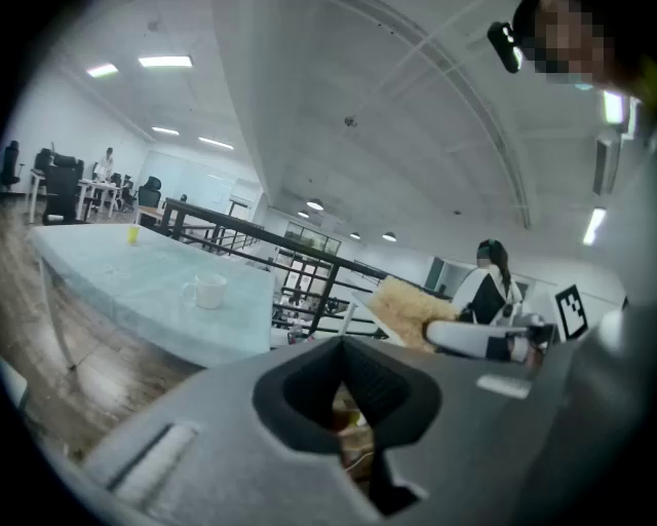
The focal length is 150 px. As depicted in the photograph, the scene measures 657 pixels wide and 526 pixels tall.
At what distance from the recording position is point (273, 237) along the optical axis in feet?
3.818

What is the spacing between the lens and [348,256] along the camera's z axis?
7540 millimetres

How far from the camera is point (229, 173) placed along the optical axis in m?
4.135

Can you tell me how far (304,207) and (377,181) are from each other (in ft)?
11.951

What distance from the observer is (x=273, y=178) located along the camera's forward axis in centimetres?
398.8

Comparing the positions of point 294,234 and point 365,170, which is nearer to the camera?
point 365,170

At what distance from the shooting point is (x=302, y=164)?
4.159 m

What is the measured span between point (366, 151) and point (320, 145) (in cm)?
113.6

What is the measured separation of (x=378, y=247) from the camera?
7.124 m

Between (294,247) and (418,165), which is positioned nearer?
(294,247)

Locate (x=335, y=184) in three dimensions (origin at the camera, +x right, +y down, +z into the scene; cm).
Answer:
(1.8, -254.9, 474.6)

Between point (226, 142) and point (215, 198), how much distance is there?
179.1cm

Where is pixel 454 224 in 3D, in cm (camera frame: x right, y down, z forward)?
(380.7, -120.7, 415.0)

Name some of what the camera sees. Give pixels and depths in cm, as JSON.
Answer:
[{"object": "cup", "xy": [208, 292], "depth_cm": 41.4}, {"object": "brush", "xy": [410, 310], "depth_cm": 12.5}]

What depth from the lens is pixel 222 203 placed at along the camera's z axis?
421.6 centimetres

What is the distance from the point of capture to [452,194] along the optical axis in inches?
126.75

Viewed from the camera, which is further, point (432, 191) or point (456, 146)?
point (432, 191)

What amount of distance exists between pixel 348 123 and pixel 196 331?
279.4 centimetres
